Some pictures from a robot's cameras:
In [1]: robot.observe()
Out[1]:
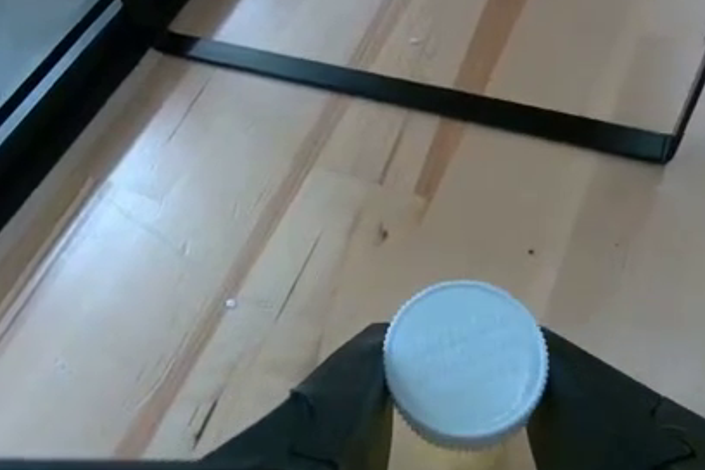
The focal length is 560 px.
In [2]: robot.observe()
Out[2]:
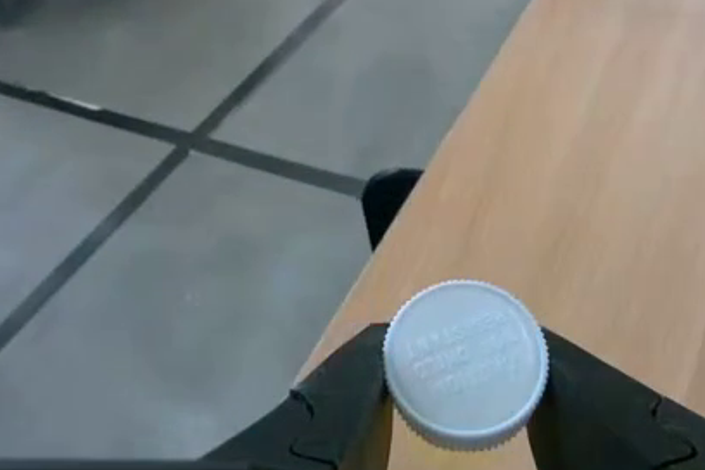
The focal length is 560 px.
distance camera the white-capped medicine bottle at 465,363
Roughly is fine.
9 cm
